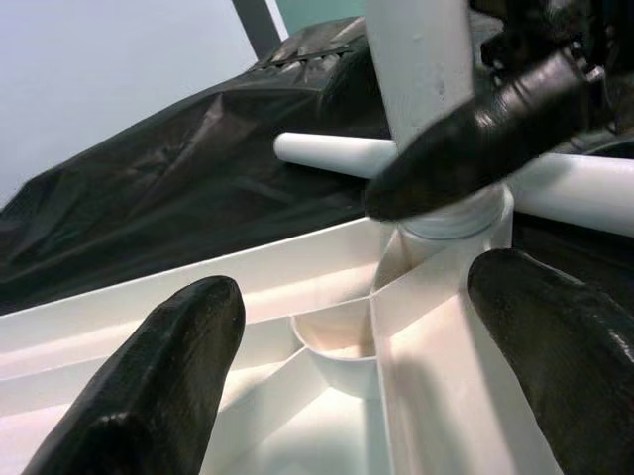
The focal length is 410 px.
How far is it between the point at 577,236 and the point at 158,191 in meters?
0.34

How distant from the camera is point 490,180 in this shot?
11.6 cm

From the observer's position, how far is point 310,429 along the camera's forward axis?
0.17 meters

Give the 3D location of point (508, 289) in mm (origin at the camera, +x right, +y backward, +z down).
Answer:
(40, -86, 11)

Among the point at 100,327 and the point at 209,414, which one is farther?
the point at 100,327

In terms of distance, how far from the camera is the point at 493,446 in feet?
0.42

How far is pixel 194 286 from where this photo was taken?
89mm

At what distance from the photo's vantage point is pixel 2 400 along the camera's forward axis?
0.23 metres

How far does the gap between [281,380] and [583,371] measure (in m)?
0.12

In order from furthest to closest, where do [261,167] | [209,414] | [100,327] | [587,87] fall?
[261,167] > [100,327] > [587,87] > [209,414]

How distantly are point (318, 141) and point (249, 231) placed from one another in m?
0.09

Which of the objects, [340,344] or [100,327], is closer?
[340,344]

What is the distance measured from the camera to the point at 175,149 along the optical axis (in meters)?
0.43

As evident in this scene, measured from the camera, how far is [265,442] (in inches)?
6.65

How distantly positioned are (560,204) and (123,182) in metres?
0.39

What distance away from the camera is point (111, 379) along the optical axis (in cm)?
6.1

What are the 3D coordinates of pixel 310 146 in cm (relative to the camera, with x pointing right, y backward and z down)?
(-0.9, -31.4, -7.1)

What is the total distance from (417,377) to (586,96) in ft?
0.36

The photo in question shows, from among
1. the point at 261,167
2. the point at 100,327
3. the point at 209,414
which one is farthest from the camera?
the point at 261,167

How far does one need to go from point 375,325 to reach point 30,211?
44.5 cm

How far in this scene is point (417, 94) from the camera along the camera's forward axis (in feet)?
0.45

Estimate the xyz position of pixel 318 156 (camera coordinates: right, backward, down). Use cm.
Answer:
(-0.3, -30.6, -6.2)

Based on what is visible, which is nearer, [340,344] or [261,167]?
[340,344]
